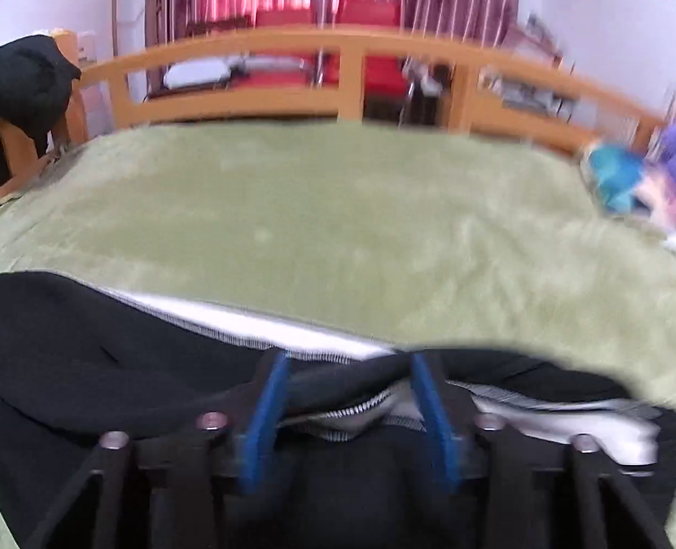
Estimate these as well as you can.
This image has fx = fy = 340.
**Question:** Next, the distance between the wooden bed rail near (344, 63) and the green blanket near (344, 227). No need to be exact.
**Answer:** 0.48 m

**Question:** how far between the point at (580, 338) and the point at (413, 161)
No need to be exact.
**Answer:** 0.46 m

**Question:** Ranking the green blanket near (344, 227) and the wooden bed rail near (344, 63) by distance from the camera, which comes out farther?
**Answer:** the wooden bed rail

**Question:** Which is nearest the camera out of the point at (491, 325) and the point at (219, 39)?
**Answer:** the point at (491, 325)

